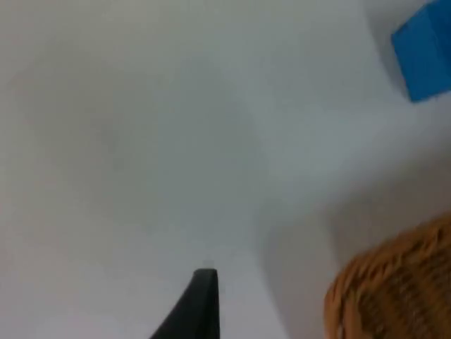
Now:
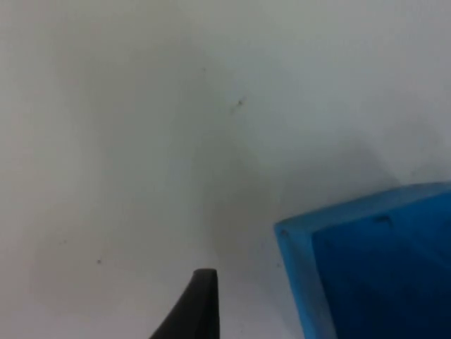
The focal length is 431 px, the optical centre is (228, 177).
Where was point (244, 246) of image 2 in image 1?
[383, 49]
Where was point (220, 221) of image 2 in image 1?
[370, 36]
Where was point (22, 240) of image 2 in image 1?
[272, 50]
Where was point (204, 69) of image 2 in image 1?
out of view
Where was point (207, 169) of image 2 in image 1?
[361, 10]
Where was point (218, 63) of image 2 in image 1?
out of view
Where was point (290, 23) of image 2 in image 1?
out of view
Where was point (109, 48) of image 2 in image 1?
out of view
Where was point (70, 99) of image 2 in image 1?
out of view
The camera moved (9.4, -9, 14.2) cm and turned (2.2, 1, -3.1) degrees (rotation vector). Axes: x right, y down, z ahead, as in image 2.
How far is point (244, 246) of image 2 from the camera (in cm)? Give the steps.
Same point in image 1: (383, 49)
Lens distortion: small
Corrected for the turn = (383, 49) rotated by (-2.2, -1, 3.1) degrees = (379, 76)
Shift in y = 76 - 246 = -170 px
Pixels from centre = 76 - 177 = -101 px
Depth = (focal length * move down - pixels from centre * move ahead) / shift = (431 * (-9) - (-101) * 14.2) / (-170) = (-3879 - (-1434.2)) / (-170) = -2444.8 / (-170) = 14.4 cm
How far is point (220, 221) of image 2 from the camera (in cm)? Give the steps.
Same point in image 1: (370, 36)
Lens distortion: small
Corrected for the turn = (370, 36) rotated by (-2.2, -1, 3.1) degrees = (367, 62)
Shift in y = 62 - 221 = -159 px
Pixels from centre = 62 - 177 = -115 px
Depth = (focal length * move down - pixels from centre * move ahead) / shift = (431 * (-9) - (-115) * 14.2) / (-159) = (-3879 - (-1633)) / (-159) = -2246 / (-159) = 14.1 cm
